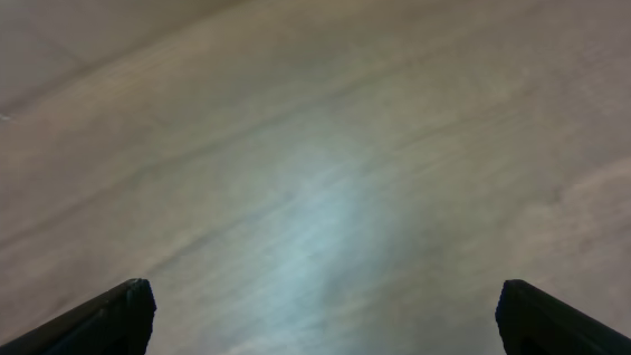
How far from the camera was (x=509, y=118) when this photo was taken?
1.268 feet

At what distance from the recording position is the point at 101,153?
42.5 cm

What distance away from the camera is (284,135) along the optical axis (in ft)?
1.337

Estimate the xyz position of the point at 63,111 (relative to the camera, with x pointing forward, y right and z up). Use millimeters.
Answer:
(443, -310, 82)

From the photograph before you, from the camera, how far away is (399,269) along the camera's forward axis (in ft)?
1.192

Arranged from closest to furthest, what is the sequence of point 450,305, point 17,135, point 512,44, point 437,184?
point 450,305, point 437,184, point 512,44, point 17,135

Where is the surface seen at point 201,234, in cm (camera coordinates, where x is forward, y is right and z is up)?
(39.1, -12.2, -6.2)

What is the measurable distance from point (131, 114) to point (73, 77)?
0.099 metres

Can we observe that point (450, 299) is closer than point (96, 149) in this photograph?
Yes

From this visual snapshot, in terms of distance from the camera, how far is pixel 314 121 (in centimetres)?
40.8

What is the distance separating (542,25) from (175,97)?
17.17 inches

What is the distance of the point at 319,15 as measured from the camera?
0.439 meters

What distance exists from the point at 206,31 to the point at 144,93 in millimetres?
107

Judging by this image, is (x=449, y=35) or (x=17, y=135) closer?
(x=449, y=35)

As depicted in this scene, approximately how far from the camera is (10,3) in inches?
13.27

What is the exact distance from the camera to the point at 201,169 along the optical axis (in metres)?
0.408

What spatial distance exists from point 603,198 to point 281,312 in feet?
1.125

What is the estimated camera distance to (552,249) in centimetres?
35.3

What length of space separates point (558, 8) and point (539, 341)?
1.538ft

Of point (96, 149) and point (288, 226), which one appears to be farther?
point (96, 149)

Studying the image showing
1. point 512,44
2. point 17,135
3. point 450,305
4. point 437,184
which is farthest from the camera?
point 17,135

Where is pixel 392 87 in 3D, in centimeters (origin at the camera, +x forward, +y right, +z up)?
(40.7, 8.7, 10.2)

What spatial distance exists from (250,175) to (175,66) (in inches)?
6.79
